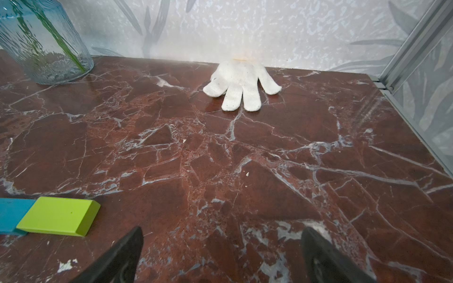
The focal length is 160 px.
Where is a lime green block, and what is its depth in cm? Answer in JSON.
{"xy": [55, 215], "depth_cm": 15.9}
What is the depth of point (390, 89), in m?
0.366
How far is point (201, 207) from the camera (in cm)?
17.7
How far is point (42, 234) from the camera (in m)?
0.162
